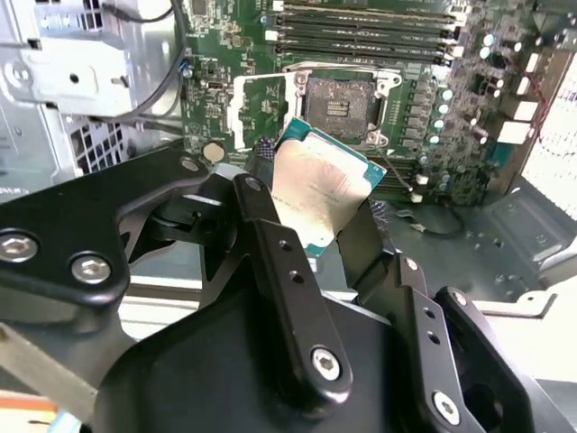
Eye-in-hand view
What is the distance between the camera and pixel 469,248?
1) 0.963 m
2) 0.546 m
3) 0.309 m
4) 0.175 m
3

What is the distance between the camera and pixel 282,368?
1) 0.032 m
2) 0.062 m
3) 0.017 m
2

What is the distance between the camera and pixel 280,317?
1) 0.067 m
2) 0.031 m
1

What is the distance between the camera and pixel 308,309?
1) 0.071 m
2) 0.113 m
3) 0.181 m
1

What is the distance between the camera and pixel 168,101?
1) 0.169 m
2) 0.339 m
2

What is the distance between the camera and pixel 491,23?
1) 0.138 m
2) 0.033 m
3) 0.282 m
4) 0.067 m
3

